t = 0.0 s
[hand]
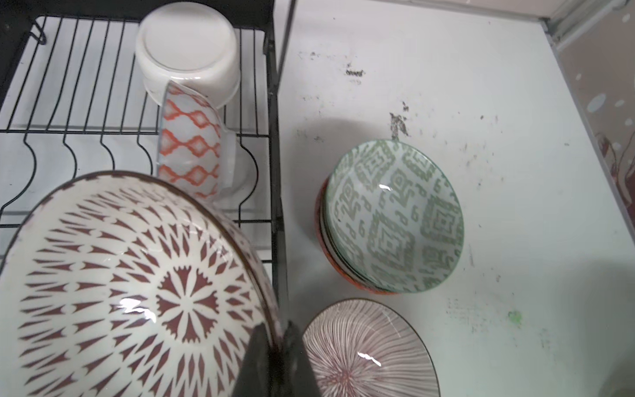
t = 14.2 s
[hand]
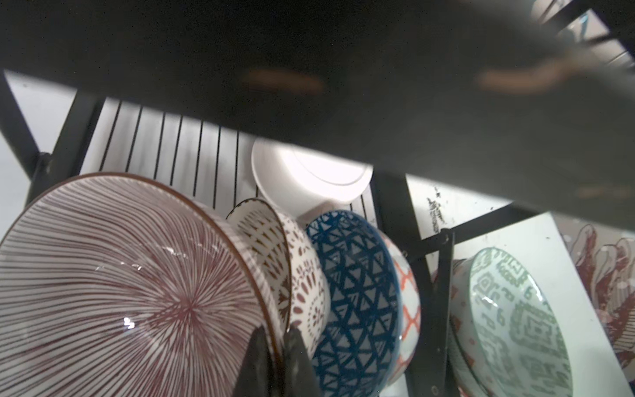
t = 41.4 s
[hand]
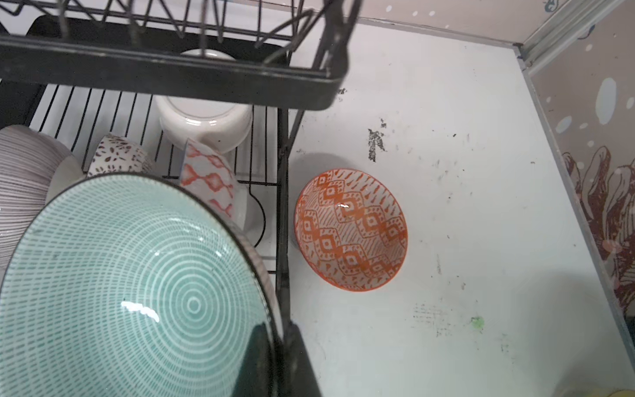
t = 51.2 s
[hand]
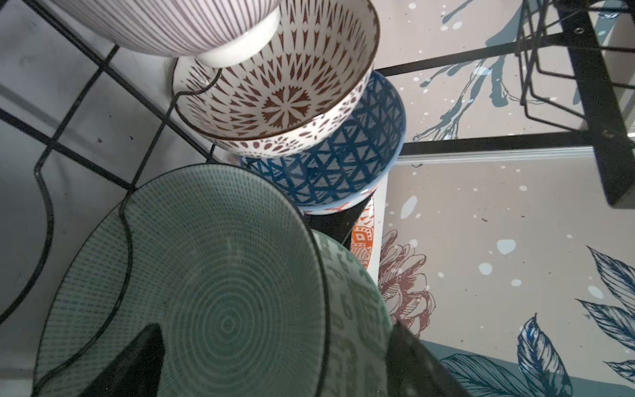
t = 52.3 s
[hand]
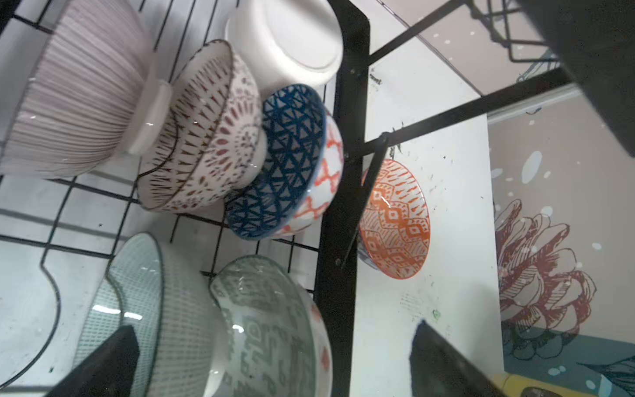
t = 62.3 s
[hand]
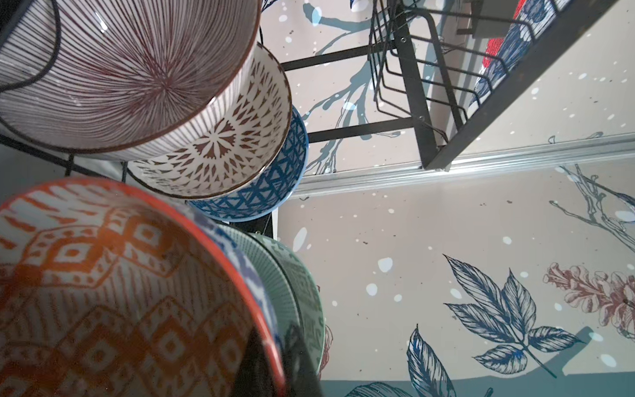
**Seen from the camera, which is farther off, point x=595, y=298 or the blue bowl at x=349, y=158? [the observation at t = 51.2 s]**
point x=595, y=298

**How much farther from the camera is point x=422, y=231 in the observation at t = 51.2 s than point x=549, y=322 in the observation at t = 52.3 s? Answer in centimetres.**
18.1

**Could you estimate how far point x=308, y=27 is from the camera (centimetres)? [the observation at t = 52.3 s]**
25.3

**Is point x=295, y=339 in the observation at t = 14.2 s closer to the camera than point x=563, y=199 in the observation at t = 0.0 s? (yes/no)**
yes

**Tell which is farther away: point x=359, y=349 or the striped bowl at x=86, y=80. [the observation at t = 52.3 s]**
point x=359, y=349

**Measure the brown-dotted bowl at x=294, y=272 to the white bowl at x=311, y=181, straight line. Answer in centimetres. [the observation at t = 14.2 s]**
10.5

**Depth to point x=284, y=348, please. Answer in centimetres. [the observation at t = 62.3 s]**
8.4

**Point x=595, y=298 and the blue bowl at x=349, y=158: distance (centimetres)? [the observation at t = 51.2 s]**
62.8

